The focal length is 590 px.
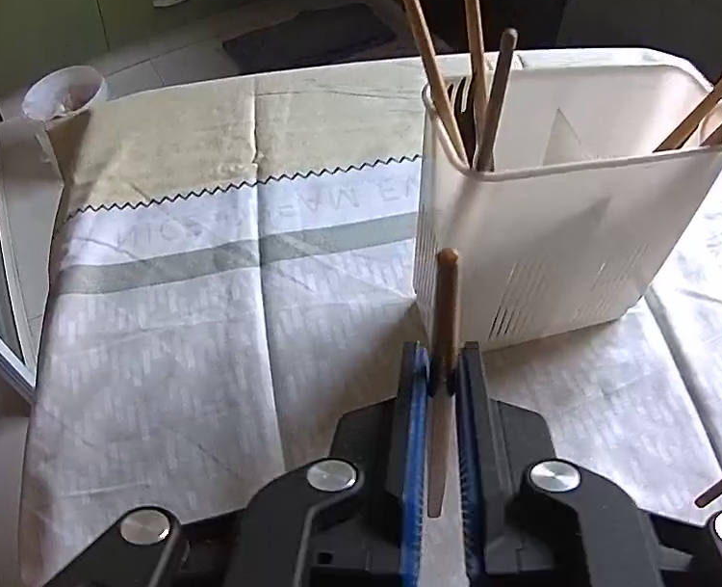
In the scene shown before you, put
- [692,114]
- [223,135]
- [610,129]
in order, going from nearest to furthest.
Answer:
1. [692,114]
2. [610,129]
3. [223,135]

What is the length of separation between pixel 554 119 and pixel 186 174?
276 millimetres

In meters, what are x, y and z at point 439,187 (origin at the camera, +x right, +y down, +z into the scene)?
(0.033, -0.044, 0.245)

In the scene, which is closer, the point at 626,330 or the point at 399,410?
the point at 399,410

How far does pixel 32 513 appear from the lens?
0.288m

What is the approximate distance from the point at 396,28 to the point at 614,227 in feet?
5.548

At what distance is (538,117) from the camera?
26.8 centimetres

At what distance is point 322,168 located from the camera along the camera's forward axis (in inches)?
16.95

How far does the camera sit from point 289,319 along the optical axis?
14.12 inches

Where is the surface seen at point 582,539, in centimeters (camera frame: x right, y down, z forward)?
(2.7, 3.2, 6.8)

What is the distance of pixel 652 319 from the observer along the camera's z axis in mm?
353

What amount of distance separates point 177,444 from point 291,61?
5.118 feet

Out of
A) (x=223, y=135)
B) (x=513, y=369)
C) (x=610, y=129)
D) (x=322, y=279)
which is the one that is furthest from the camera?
(x=223, y=135)

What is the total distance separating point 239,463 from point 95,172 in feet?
0.851

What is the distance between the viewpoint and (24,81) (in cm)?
150.4

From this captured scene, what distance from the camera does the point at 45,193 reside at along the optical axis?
4.566ft

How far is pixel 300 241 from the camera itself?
39.2 cm

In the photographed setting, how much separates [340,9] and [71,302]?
173.9cm

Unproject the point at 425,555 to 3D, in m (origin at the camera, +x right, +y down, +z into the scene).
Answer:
(0.029, 0.134, 0.281)

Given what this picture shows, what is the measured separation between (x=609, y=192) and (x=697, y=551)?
19.3 cm

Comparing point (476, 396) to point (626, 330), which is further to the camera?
point (626, 330)

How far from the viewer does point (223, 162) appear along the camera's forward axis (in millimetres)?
434

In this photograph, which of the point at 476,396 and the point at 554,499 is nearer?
the point at 554,499
